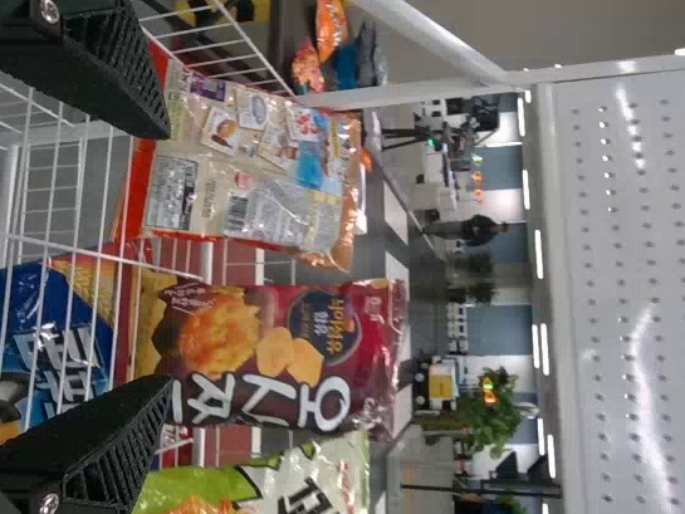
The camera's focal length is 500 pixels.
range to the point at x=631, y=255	0.41 m
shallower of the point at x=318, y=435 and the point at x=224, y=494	the point at x=224, y=494
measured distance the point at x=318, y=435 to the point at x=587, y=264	0.28 m
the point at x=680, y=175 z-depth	0.40 m
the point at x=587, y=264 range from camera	0.42 m
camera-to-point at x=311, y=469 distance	0.42 m
